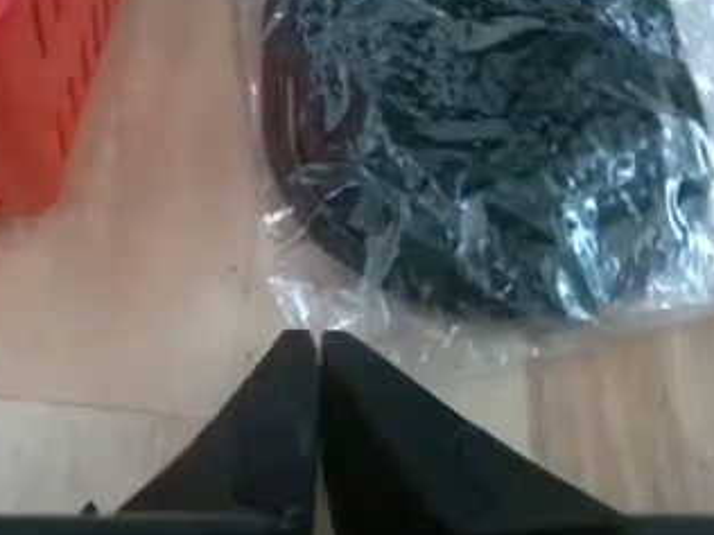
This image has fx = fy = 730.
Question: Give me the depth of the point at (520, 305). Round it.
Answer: 4 inches

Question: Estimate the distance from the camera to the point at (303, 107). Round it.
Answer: 5 inches

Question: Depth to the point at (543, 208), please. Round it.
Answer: 4 inches

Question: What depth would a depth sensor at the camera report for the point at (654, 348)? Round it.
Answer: 5 inches

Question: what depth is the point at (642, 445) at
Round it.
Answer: 4 inches

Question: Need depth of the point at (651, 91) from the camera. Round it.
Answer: 5 inches

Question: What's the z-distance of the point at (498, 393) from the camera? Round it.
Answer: 4 inches

